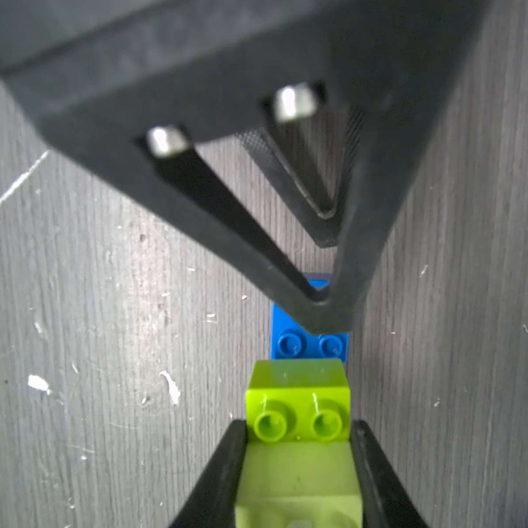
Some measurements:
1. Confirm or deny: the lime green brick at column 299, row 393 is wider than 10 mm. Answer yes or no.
Yes.
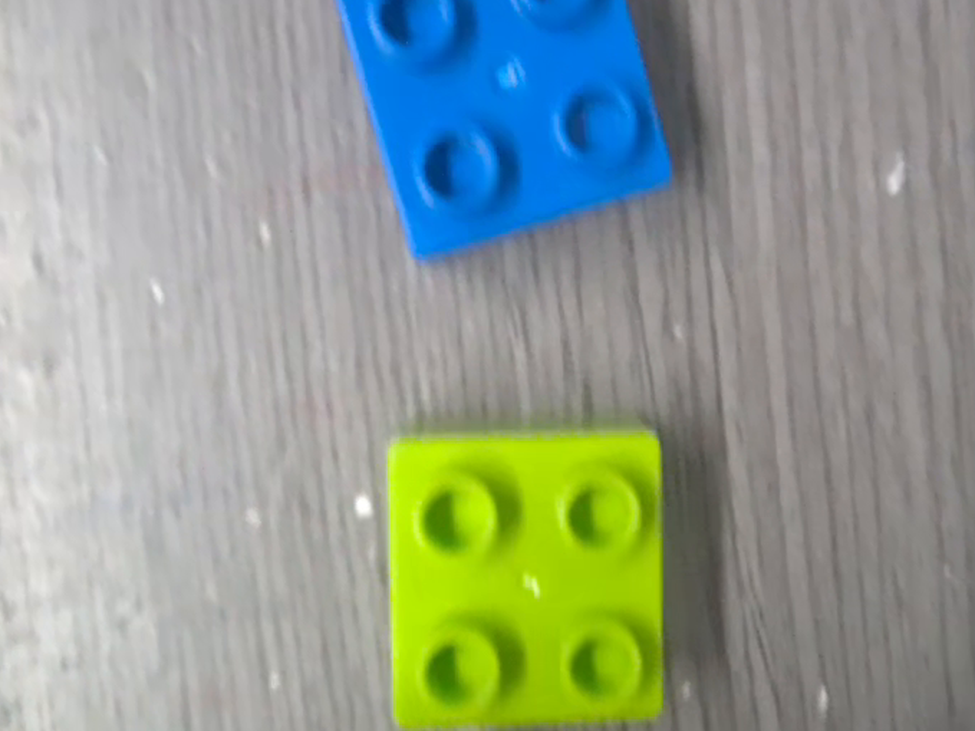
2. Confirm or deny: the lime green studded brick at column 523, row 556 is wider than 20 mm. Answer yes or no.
Yes.
